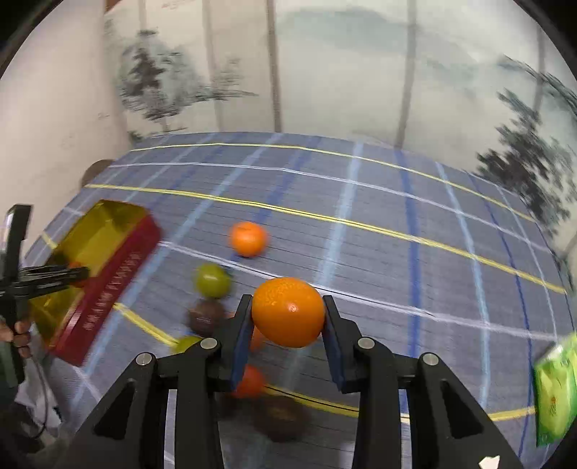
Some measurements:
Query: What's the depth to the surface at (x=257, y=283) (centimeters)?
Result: 22.7cm
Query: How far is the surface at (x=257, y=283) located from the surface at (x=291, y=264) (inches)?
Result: 1.7in
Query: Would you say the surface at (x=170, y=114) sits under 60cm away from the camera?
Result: no
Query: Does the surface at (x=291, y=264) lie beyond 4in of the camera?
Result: yes
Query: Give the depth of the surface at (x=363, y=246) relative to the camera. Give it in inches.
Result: 10.1in
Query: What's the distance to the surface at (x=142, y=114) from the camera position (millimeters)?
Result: 1162mm
